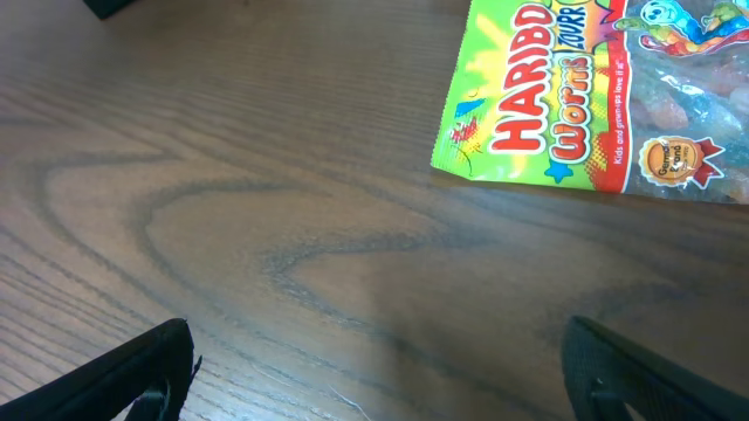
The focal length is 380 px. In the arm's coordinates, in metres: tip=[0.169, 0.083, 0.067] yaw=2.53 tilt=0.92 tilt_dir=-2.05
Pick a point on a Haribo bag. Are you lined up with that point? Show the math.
Haribo bag: at (597, 104)
Spot straight below the gripper: (401, 373)
Offset right in the picture ~ 0.102 m
Offset up in the picture ~ 0.118 m
Picture right, in the arm's axes = (cos(yaw), sin(yaw)) = (cos(2.53), sin(2.53)) = (-0.819, 0.574)
Picture up, in the arm's axes = (-sin(yaw), cos(yaw)) = (-0.574, -0.819)
Move = offset right * picture right + offset up * picture up = 0.102 * (-0.819, 0.574) + 0.118 * (-0.574, -0.819) = (-0.151, -0.038) m
New position = tip + move = (0.169, 0.083) + (-0.151, -0.038) = (0.018, 0.045) m
Distance to move = sqrt((-0.151)**2 + (-0.038)**2) = 0.156 m
Lined up (within 0.02 m)? 0.156 >= 0.02, so no
